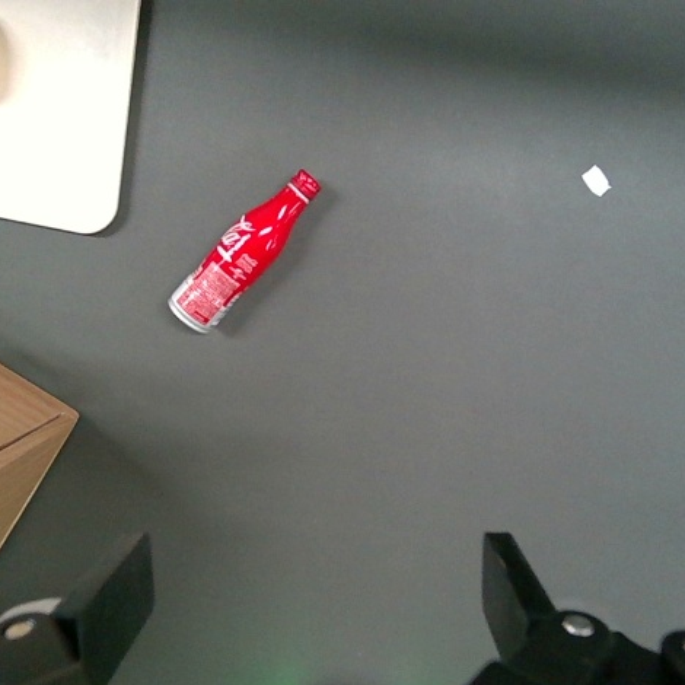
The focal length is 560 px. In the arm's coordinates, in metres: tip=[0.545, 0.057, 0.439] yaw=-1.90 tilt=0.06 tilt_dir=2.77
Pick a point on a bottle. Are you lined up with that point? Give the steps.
Bottle: pixel (254, 241)
Going straight down, the gripper lands at: (339, 320)
Offset right in the image ≈ -0.078 m
Offset up in the image ≈ 0.084 m
Image right, in the arm's axes = (cos(yaw), sin(yaw)) = (cos(-1.90), sin(-1.90)) = (-0.323, -0.946)
Image up, in the arm's axes = (-sin(yaw), cos(yaw)) = (0.946, -0.323)
Move = offset right * image right + offset up * image up = -0.078 * (-0.323, -0.946) + 0.084 * (0.946, -0.323) = (0.105, 0.047) m
New position = tip + move = (0.545, 0.057) + (0.105, 0.047) = (0.650, 0.104) m
Length of the move = sqrt(0.105^2 + 0.047^2) = 0.115 m
Lined up (within 0.02 m)? 0.115 >= 0.02, so no
